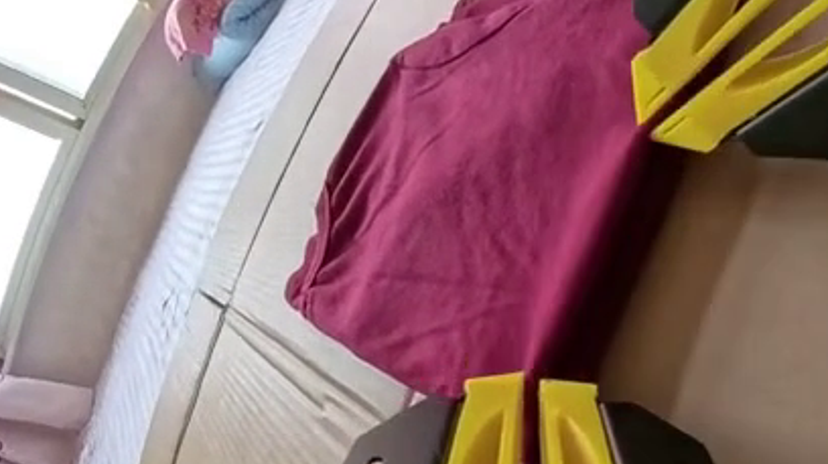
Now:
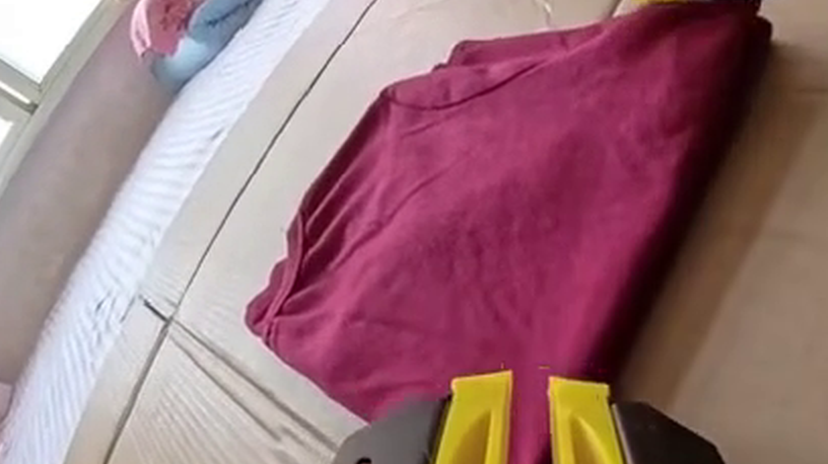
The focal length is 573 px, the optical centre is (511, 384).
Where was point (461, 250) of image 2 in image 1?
[468, 197]
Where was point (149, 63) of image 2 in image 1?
[188, 66]
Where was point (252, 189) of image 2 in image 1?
[291, 171]
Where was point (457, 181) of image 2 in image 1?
[464, 131]
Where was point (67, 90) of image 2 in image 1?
[111, 101]
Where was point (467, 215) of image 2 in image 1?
[474, 163]
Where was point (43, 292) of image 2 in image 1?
[113, 298]
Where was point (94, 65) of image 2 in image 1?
[134, 75]
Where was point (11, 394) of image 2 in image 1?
[92, 396]
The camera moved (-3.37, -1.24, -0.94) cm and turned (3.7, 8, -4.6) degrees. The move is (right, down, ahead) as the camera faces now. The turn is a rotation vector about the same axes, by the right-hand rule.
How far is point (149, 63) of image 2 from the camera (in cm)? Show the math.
Match in image 1: (188, 66)
Lens distortion: too large to triangulate
Estimated depth ≈ 213.6 cm
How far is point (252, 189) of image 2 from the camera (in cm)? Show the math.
Match in image 1: (291, 171)
Lens distortion: too large to triangulate
Estimated depth ≈ 78.6 cm
